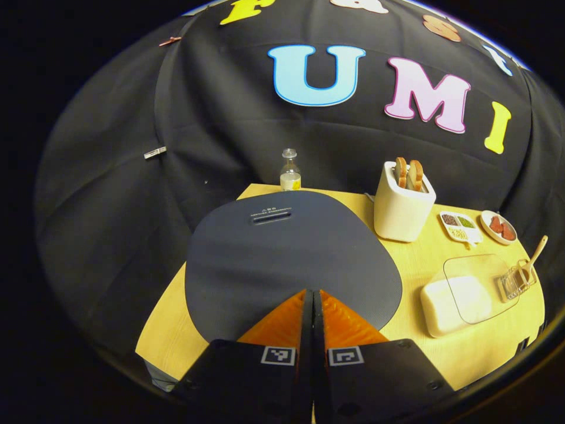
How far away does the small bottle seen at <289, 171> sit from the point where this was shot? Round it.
21 inches

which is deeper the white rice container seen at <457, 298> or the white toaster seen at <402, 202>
The white toaster

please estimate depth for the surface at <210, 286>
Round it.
6 inches

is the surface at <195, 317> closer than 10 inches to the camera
Yes

